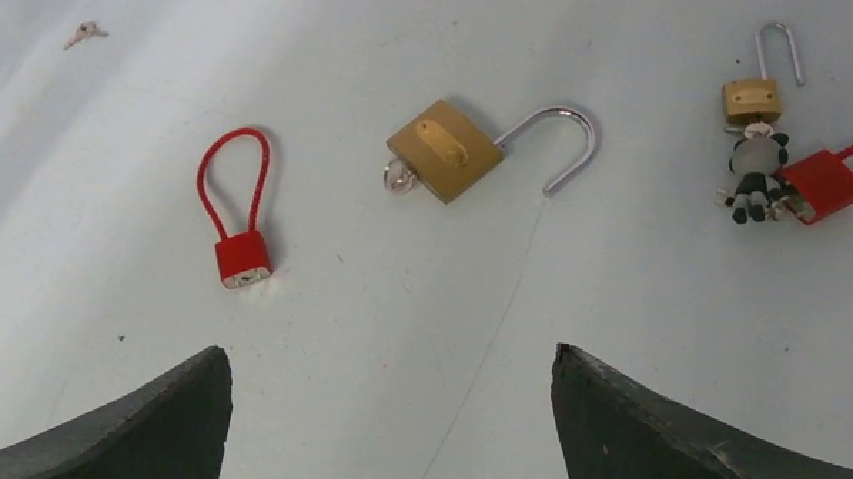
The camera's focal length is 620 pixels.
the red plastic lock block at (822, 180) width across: 3.5 cm
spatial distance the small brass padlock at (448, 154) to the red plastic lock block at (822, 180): 21.6 cm
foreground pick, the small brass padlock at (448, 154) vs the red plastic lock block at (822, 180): the red plastic lock block
